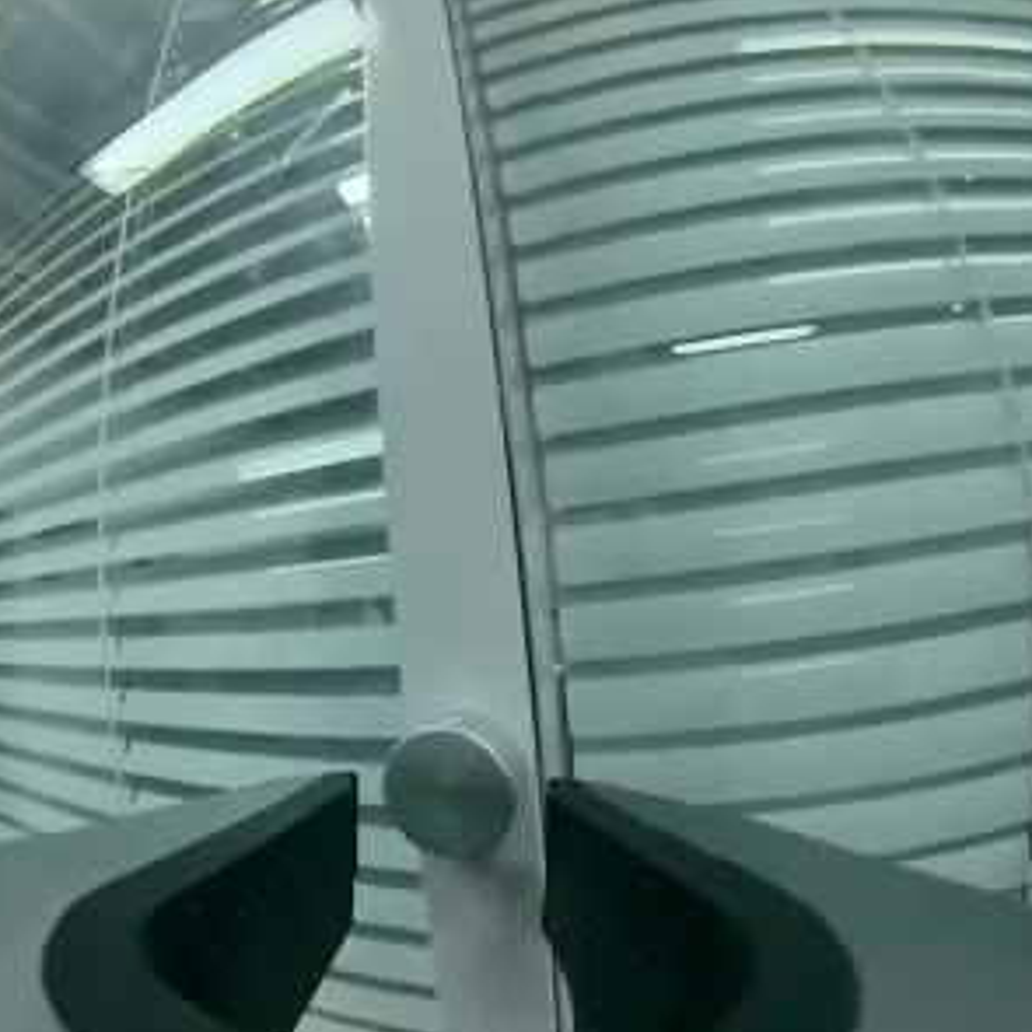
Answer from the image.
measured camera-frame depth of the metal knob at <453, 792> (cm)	10.5
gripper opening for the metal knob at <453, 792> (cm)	3.0
